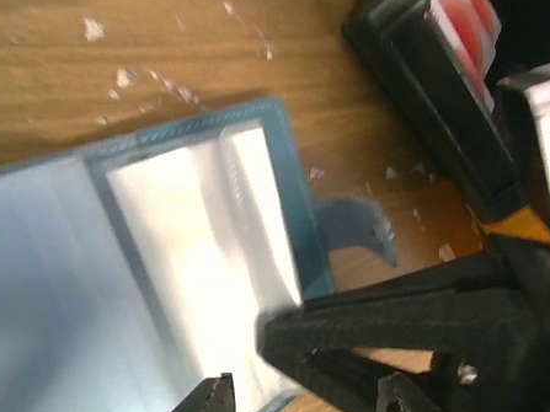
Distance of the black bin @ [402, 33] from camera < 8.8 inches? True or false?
True.
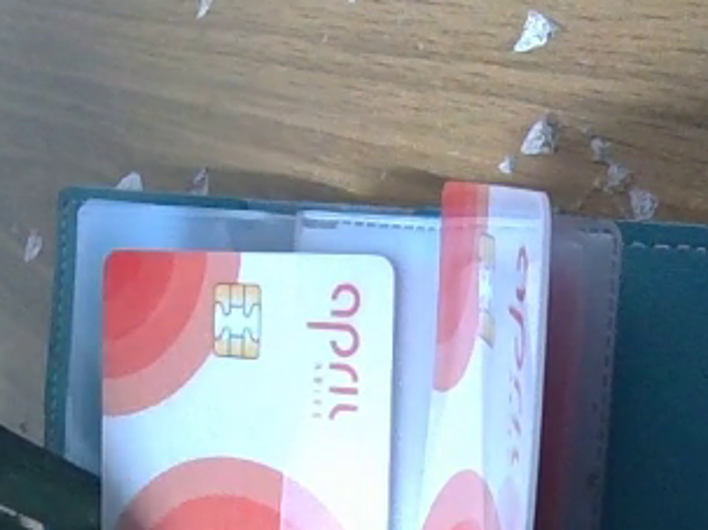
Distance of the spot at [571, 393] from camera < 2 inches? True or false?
False.
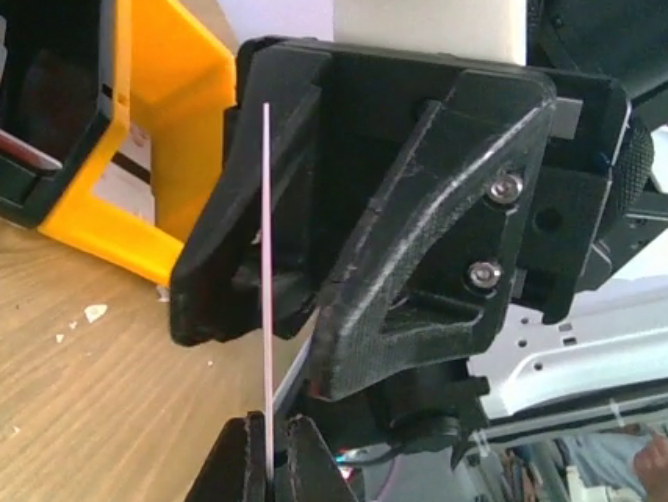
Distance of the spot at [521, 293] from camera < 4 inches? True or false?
False.
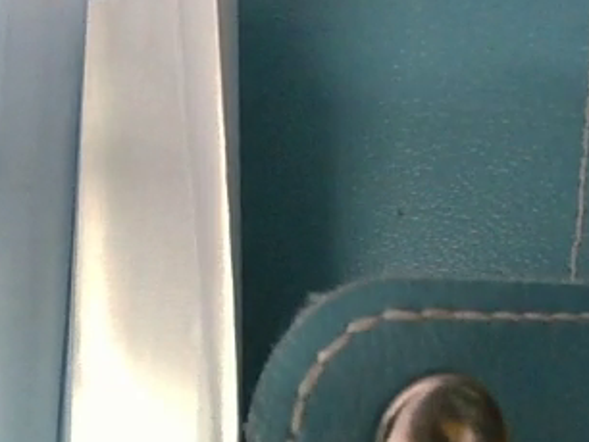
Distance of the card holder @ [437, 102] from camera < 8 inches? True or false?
True.
